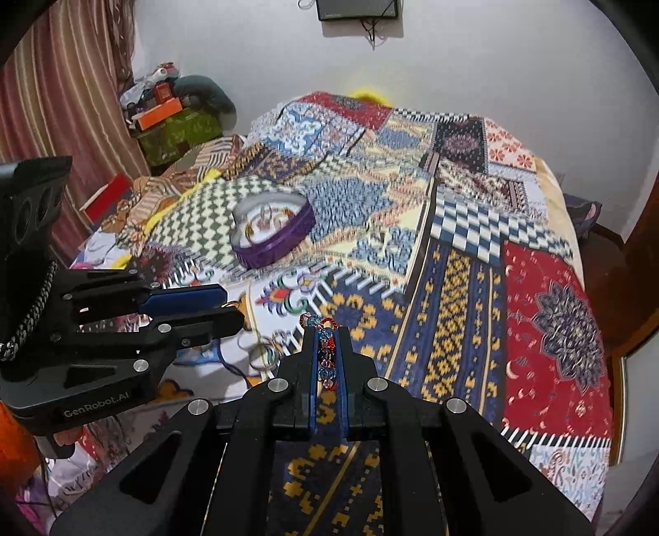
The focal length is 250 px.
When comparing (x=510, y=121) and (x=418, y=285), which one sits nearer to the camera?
(x=418, y=285)

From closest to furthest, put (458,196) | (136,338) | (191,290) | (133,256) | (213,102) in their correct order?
(136,338) < (191,290) < (458,196) < (133,256) < (213,102)

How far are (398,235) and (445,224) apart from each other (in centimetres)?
5.7

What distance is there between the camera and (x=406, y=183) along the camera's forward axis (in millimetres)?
309

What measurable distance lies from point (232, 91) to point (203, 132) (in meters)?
0.34

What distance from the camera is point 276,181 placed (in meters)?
0.42

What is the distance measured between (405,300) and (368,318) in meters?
0.04

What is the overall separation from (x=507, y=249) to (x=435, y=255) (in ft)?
0.33

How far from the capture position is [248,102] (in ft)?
4.41

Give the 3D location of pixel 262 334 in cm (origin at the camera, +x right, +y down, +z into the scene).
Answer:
(-4.2, 4.5, 17.8)

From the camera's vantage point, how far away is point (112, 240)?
621 mm

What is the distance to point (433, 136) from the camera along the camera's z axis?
567mm

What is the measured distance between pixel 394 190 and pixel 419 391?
246 mm

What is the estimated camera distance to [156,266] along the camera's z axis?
308mm

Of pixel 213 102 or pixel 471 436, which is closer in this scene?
pixel 471 436

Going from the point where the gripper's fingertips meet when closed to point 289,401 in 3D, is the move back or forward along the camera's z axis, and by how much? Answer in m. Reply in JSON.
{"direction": "back", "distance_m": 0.056}

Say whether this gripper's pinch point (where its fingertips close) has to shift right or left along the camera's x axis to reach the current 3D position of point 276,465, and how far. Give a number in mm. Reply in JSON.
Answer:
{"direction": "left", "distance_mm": 24}

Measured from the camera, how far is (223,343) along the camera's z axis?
0.18 metres

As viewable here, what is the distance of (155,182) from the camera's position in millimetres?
821

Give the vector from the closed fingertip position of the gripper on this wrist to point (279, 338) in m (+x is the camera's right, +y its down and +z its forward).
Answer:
(-0.031, 0.010, 0.046)

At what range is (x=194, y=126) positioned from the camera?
4.219 feet

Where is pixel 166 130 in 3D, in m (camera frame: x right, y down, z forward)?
(-0.931, -0.852, 1.149)

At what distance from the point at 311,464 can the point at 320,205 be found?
0.915 feet

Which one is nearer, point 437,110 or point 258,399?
point 258,399

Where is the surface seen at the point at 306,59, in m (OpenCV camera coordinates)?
(-0.081, -1.176, 1.038)

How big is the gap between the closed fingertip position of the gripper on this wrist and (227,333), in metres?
0.06

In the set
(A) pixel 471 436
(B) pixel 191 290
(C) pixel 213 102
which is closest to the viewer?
(A) pixel 471 436
